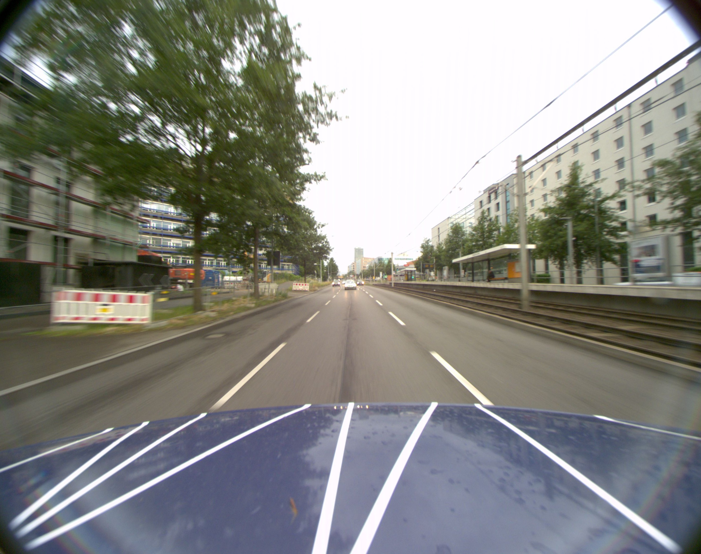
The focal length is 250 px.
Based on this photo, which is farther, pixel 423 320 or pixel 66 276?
pixel 66 276

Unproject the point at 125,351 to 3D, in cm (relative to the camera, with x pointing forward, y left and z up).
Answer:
(601, 552, -174)

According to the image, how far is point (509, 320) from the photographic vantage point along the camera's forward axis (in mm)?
8800

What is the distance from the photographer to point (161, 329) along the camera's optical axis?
796 centimetres

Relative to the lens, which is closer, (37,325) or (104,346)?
(104,346)

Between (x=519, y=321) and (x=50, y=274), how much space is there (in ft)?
77.7

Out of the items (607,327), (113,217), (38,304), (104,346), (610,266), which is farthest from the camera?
(610,266)

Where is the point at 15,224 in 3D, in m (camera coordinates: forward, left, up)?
(11.97, 16.38, 2.70)

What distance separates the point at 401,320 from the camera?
9.26 metres

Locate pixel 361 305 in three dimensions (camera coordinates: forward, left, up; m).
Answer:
(14.57, -0.58, -1.53)

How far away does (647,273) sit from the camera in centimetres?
1148

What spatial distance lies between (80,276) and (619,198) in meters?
54.4

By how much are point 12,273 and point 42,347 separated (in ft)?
26.3

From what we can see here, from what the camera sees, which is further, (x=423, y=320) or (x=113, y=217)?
(x=113, y=217)

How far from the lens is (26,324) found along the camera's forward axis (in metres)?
8.31

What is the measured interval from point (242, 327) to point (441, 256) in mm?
70351

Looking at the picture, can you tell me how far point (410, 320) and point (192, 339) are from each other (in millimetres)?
7187

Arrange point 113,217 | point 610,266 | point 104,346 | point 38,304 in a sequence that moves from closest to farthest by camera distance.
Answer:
point 104,346, point 38,304, point 113,217, point 610,266

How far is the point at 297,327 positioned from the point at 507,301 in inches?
591

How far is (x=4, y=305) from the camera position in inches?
397

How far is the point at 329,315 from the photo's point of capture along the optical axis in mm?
11055

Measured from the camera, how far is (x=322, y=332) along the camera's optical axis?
779 centimetres

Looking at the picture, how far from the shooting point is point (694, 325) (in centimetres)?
771
